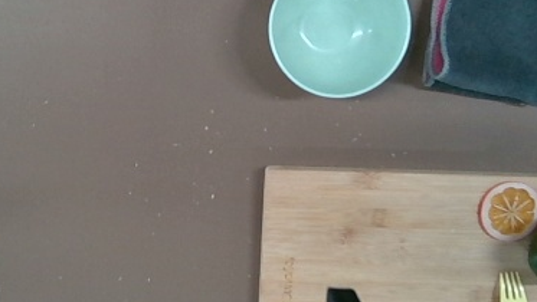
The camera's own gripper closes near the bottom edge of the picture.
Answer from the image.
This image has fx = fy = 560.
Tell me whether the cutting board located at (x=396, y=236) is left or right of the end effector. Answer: Right.
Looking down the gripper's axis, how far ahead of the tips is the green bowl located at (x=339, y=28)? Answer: 35.6 centimeters.
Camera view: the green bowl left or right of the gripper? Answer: Right.
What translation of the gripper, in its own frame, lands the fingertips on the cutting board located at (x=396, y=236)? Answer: Right 20.0 centimeters, then down 11.5 centimeters, then forward 35.7 centimeters.
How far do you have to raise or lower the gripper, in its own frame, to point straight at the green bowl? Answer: Up 8.4 centimeters.
